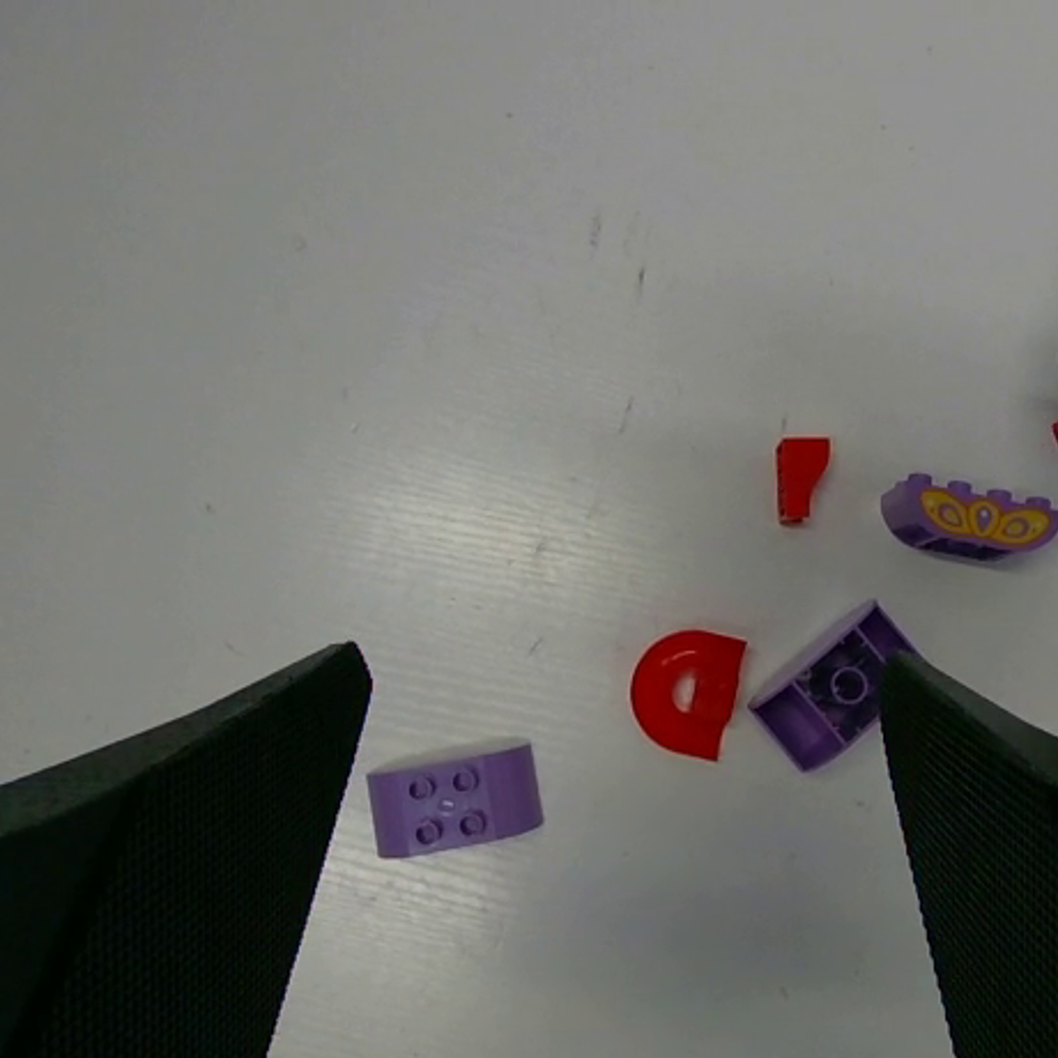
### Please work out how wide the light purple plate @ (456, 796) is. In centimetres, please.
Approx. 3.3 centimetres

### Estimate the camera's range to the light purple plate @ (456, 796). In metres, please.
Approx. 0.327 metres

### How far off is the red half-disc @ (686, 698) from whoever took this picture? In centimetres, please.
Approx. 34.6 centimetres

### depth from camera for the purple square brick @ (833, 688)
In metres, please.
Approx. 0.317 metres

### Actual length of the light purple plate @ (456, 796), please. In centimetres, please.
Approx. 6.1 centimetres

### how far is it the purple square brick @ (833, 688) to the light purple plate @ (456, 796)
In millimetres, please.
Approx. 142 millimetres

